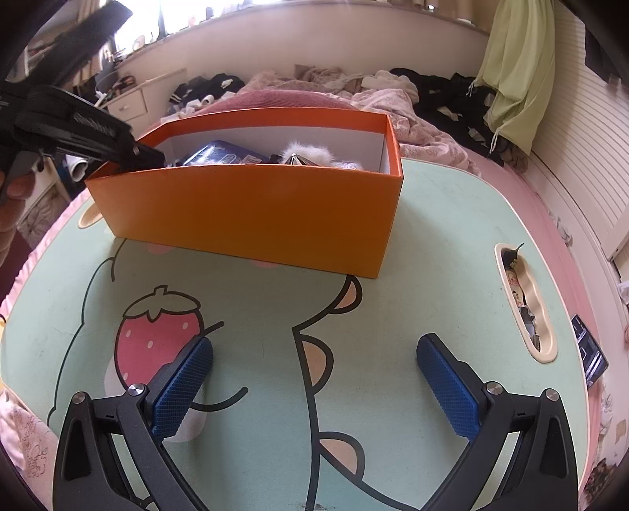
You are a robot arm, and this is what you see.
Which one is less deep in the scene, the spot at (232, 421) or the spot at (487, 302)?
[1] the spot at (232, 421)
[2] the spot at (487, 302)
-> [1] the spot at (232, 421)
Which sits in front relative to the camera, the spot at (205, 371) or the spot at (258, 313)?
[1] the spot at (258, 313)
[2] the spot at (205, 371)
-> [2] the spot at (205, 371)
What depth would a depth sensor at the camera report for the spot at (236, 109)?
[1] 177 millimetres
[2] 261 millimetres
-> [2] 261 millimetres
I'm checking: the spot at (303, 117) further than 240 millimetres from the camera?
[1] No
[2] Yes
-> [1] No
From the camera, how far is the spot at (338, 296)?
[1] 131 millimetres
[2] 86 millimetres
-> [1] 131 millimetres
